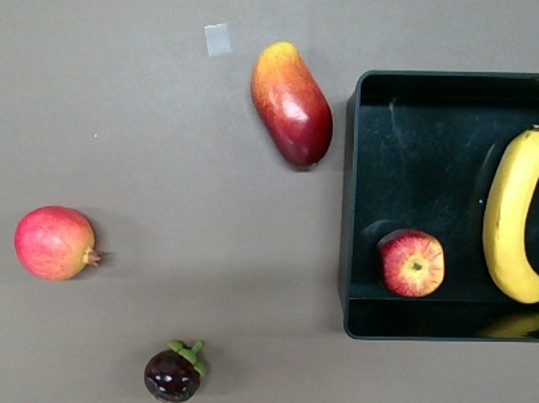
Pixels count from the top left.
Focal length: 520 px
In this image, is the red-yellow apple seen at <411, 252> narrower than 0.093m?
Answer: Yes.
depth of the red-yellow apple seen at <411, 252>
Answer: 0.504m.
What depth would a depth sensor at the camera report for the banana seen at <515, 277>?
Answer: 0.537m.
